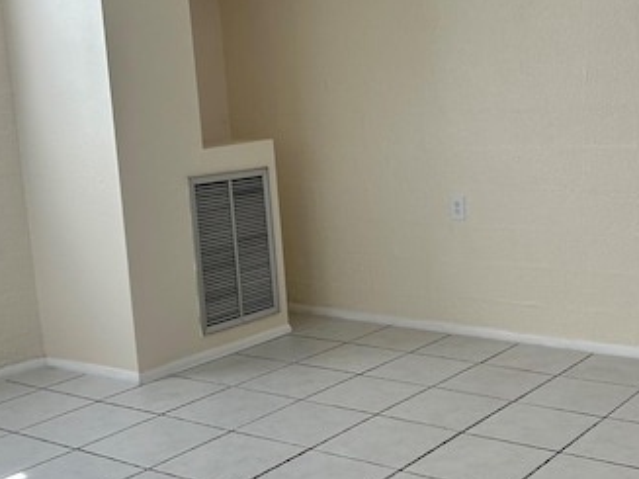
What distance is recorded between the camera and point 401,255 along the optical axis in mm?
4955

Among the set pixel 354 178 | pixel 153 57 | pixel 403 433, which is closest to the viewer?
pixel 403 433

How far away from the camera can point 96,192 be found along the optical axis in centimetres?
430

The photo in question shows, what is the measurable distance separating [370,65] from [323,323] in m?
1.44

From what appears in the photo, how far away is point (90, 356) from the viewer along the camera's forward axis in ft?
14.9

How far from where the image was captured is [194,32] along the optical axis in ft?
17.6

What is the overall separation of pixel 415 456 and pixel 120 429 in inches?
48.6

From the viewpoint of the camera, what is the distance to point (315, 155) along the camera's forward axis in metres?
5.21

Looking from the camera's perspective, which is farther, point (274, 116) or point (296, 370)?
point (274, 116)

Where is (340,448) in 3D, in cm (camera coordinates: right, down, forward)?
(8, 75, 334)

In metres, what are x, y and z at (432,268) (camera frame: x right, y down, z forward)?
(0.59, 0.15, 4.84)

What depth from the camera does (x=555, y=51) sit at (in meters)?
4.15

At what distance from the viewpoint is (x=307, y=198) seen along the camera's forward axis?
5300 mm

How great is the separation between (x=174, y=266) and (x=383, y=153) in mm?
1254

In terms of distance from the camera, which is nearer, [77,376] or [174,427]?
[174,427]

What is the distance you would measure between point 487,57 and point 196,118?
141 centimetres

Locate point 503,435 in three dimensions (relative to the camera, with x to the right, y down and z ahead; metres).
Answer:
(0.67, 0.71, 3.33)

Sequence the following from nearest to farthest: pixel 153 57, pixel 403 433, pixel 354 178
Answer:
pixel 403 433, pixel 153 57, pixel 354 178

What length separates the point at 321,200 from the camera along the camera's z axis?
5236mm

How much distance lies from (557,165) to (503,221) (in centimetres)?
42

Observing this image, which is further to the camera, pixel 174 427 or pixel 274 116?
pixel 274 116

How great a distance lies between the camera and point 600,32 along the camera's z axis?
13.1 ft

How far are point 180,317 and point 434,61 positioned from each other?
5.76 ft
